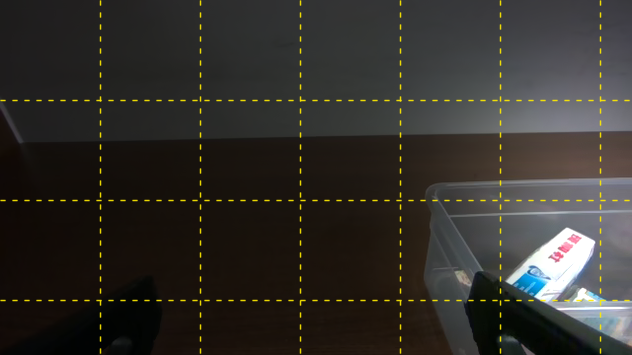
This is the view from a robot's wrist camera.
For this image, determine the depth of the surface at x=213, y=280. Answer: Approx. 31.9 cm
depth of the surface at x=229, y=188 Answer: Approx. 46.4 cm
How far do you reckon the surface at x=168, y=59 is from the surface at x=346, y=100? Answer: Approx. 31.4 cm
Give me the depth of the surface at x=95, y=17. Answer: Approx. 50.6 cm
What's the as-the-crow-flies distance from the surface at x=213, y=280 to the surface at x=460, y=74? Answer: Approx. 52.4 cm
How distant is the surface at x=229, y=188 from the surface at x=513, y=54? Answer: Approx. 53.1 cm
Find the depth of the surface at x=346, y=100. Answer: Approx. 58.5 cm
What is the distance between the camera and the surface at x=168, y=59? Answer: Approx. 54.0 cm
